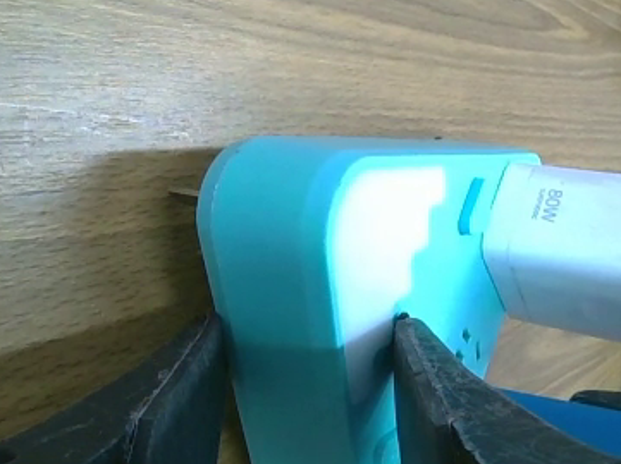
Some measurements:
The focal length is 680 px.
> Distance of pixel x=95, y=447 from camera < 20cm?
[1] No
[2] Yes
[2] Yes
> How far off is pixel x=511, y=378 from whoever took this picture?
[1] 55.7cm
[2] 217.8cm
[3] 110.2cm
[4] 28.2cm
[4] 28.2cm
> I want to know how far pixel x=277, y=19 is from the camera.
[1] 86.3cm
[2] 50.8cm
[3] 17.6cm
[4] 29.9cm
[3] 17.6cm
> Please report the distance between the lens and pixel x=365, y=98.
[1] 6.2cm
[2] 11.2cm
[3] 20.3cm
[3] 20.3cm
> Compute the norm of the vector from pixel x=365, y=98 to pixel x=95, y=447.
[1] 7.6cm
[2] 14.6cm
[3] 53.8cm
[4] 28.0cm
[2] 14.6cm
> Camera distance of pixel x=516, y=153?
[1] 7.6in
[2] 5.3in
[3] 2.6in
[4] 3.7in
[1] 7.6in
